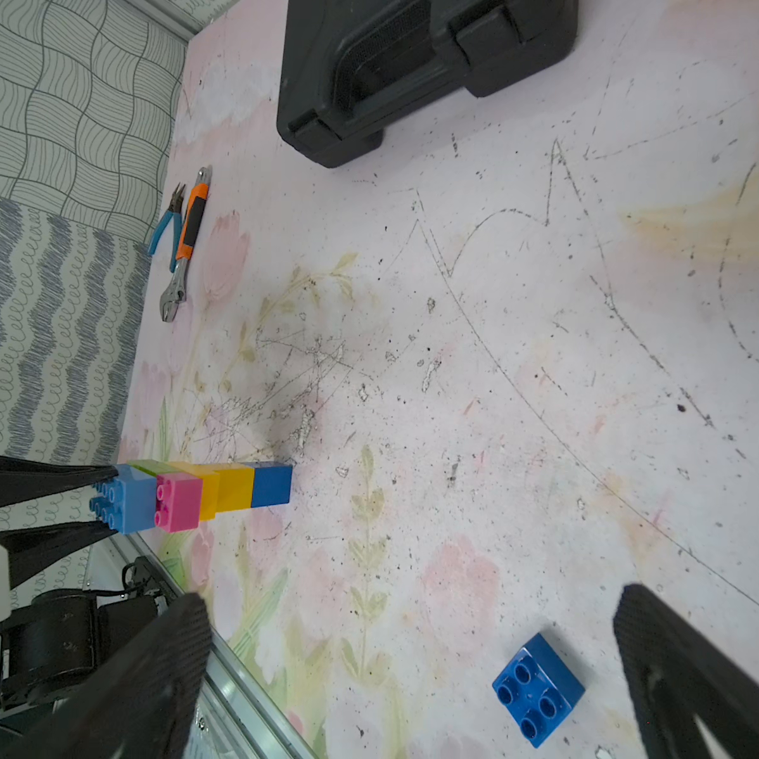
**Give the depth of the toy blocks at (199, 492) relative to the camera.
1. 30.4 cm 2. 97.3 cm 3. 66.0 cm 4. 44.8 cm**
1

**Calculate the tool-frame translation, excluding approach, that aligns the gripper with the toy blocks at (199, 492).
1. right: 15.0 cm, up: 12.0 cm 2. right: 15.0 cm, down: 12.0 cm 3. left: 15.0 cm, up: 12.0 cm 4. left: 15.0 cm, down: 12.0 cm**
4

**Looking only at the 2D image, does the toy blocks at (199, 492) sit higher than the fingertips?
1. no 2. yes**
2

